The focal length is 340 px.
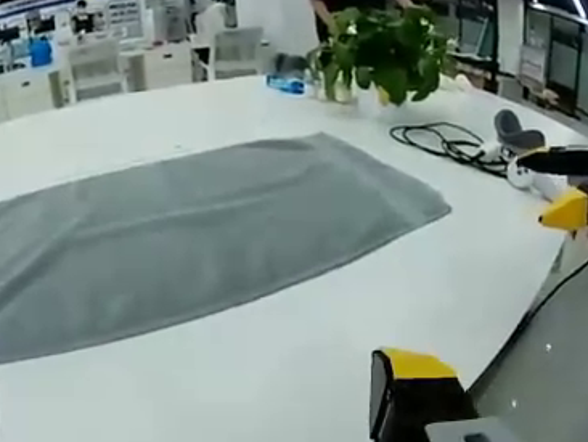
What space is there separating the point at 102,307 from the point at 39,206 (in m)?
0.254

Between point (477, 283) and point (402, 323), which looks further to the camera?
point (477, 283)

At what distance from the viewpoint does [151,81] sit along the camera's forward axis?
2.497 m

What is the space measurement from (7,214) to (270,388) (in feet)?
1.466

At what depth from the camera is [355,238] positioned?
40.9 cm

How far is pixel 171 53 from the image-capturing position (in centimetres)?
246.8

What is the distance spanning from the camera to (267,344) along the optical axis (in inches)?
10.79

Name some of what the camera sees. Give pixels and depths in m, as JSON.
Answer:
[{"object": "potted plant", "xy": [389, 53], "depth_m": 0.719}, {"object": "grey towel", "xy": [177, 235], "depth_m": 0.380}]

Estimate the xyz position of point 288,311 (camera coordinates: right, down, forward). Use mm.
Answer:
(-3, 82, 309)

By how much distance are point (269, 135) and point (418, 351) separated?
1.717 feet

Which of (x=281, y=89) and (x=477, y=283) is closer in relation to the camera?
(x=477, y=283)

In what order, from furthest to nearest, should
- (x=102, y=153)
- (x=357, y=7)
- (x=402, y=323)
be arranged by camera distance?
1. (x=357, y=7)
2. (x=102, y=153)
3. (x=402, y=323)

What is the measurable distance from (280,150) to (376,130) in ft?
0.899

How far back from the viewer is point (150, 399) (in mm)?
213

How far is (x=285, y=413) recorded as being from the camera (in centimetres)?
22.3

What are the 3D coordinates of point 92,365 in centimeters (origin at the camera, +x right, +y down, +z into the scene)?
(-15.5, 12.2, 22.4)

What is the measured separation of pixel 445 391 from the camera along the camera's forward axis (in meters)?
0.087

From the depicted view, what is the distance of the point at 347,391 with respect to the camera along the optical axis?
0.243 m
